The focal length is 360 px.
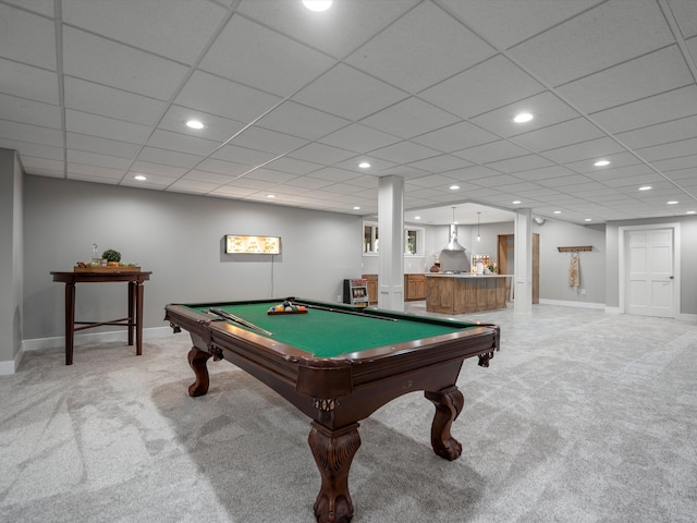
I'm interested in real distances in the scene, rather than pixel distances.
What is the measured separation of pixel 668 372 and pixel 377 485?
3.90m

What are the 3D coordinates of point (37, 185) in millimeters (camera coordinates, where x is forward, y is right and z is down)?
(4828, -4209, -1025)

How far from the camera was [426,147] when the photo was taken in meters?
3.49

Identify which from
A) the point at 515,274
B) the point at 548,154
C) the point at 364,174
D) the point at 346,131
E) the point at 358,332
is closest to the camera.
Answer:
the point at 358,332

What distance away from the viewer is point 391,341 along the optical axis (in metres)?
1.96

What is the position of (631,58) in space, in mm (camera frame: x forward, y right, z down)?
(1931, 1530, -1099)

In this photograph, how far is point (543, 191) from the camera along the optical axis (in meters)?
5.48

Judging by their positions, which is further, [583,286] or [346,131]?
[583,286]

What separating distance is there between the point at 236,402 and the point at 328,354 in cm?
170

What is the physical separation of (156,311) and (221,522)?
4.82 m

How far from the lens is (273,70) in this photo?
2.12 m

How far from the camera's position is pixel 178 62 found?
6.68ft

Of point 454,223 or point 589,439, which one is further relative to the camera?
point 454,223

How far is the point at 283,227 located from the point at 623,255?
8.21m

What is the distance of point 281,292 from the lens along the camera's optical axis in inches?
280

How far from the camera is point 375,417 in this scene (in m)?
2.69

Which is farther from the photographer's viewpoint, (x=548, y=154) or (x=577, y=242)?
(x=577, y=242)

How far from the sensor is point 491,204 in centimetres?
677

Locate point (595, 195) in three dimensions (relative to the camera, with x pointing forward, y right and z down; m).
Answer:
(5.69, 3.93, -1.05)

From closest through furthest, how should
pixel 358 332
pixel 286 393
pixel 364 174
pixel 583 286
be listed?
1. pixel 286 393
2. pixel 358 332
3. pixel 364 174
4. pixel 583 286

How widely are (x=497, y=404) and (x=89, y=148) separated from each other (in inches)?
179

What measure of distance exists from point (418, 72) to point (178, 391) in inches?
127

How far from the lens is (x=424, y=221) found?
35.7ft
